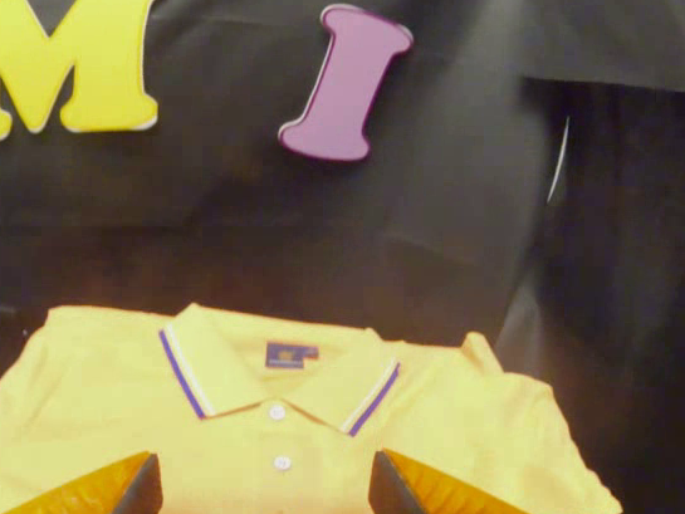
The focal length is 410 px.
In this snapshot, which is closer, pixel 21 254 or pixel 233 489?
pixel 233 489

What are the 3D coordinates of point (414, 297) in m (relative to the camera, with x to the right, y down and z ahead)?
(0.122, 0.075, 0.672)

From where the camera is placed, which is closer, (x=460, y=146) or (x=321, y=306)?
(x=460, y=146)

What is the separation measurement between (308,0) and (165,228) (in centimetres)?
47.0

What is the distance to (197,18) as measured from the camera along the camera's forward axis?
17.95 inches

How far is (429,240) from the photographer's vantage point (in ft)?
2.090

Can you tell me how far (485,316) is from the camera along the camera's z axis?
641 mm

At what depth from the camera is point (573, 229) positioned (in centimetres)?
52.2

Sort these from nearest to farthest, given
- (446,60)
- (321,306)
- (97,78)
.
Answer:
(97,78) < (446,60) < (321,306)

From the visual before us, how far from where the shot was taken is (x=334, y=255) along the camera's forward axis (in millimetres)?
668

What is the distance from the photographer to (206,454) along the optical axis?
6.74 inches

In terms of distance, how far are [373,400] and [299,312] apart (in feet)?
1.570

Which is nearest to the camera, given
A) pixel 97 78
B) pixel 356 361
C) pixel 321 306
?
pixel 356 361

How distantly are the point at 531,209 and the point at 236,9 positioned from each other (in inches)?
21.61

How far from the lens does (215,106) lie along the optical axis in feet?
1.729

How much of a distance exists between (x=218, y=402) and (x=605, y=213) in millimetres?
533

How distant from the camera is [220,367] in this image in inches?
9.27

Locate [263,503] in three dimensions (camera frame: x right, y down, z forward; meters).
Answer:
(-0.032, 0.128, 0.149)

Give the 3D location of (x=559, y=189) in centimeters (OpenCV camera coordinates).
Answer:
(33.7, -12.7, 54.7)

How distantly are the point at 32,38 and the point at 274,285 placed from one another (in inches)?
24.98

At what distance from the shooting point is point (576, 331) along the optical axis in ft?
1.657

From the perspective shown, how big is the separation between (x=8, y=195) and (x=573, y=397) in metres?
0.956

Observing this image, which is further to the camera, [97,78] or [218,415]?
[97,78]
